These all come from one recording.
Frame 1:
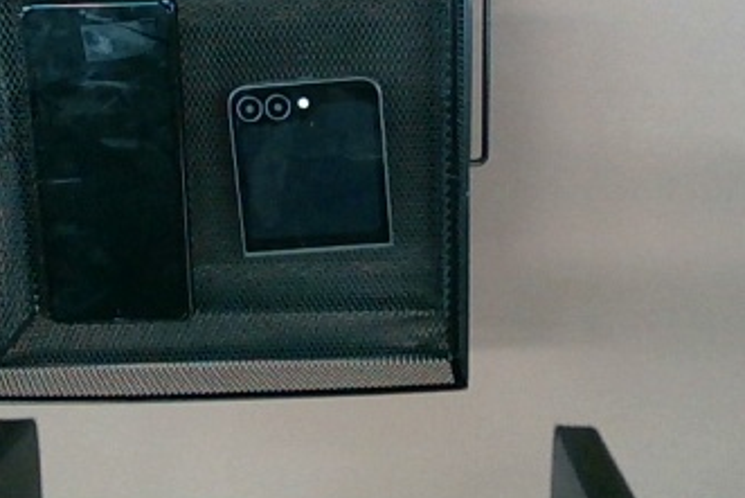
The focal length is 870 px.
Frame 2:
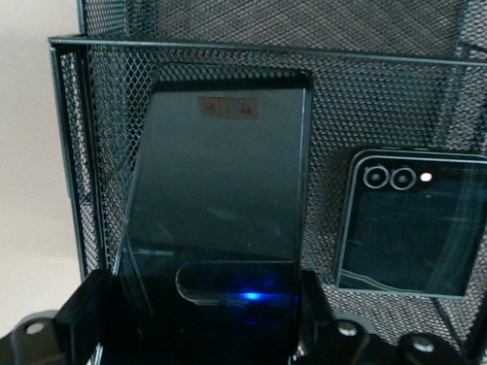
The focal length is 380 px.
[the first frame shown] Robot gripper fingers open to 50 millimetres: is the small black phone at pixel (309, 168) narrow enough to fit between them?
no

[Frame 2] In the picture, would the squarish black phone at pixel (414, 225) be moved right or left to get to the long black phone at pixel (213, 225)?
left

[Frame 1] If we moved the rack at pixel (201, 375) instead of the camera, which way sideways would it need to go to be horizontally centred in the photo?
right

